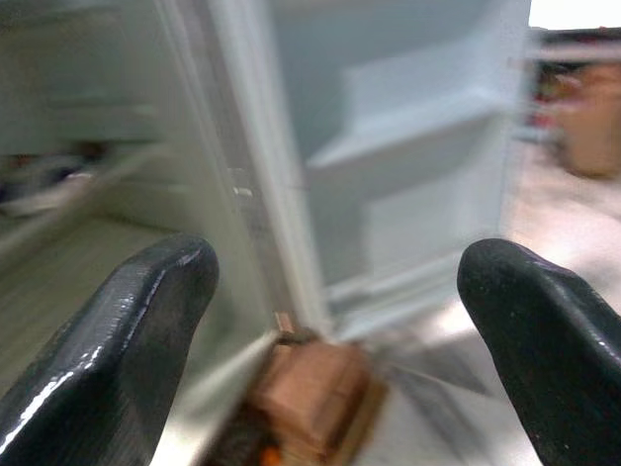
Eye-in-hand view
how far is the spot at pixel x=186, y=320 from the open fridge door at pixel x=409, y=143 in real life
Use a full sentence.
The actual distance between the open fridge door at pixel x=409, y=143 and the spot at pixel x=186, y=320 is close to 48 cm.
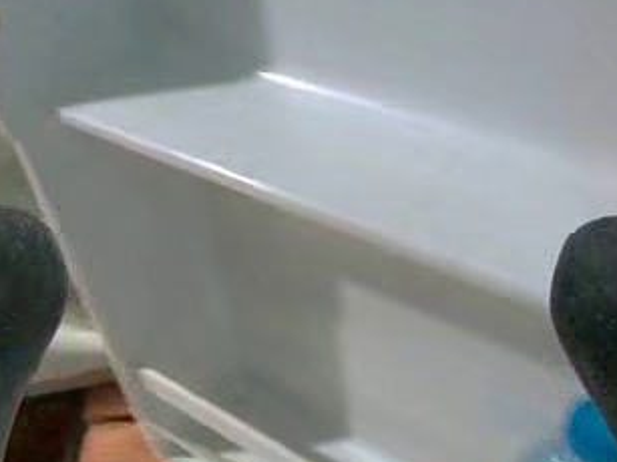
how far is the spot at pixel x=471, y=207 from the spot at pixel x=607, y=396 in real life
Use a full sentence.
The actual distance between the spot at pixel x=607, y=396 and the spot at pixel x=471, y=207 is close to 22 cm.
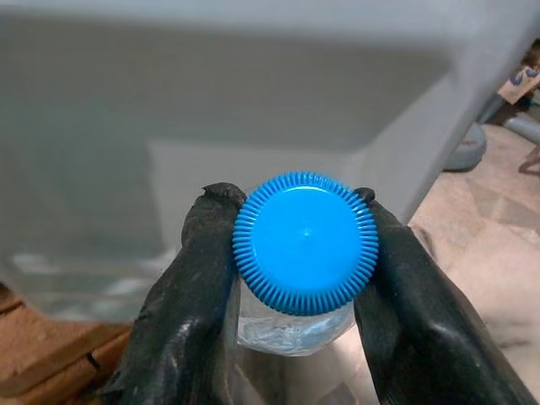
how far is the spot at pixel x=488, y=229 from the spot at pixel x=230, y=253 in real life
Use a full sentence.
The actual distance between the spot at pixel x=230, y=253 and the spot at pixel x=488, y=229 is close to 106 cm.
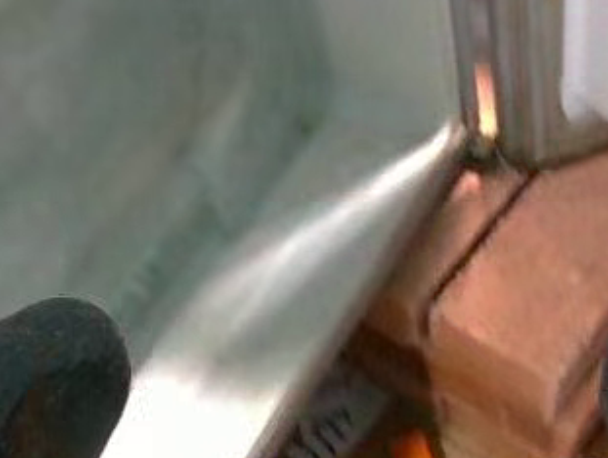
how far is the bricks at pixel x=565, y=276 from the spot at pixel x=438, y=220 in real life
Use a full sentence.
The actual distance between the spot at pixel x=438, y=220 and the bricks at pixel x=565, y=276 is close to 9 cm.
